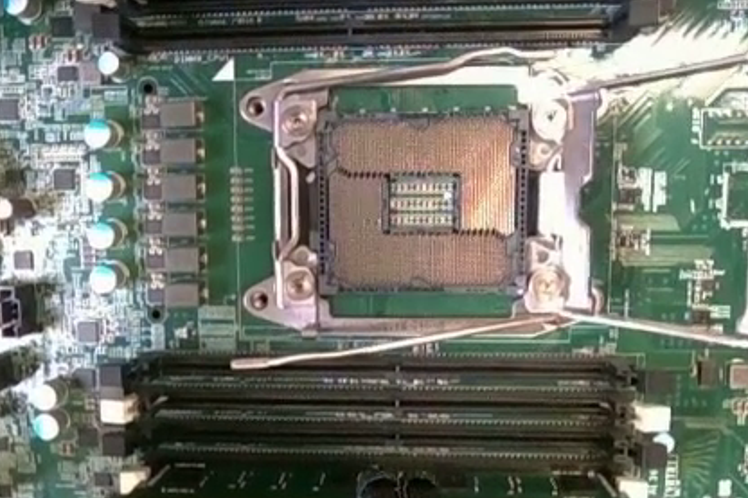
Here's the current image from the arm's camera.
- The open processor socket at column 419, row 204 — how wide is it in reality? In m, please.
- 0.058 m.
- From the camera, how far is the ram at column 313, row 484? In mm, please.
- 199 mm.
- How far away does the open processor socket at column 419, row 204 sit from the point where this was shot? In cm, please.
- 20.2 cm.
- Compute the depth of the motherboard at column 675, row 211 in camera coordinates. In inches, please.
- 7.8 in.
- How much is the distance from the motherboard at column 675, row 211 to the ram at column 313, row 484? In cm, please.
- 12.7 cm.
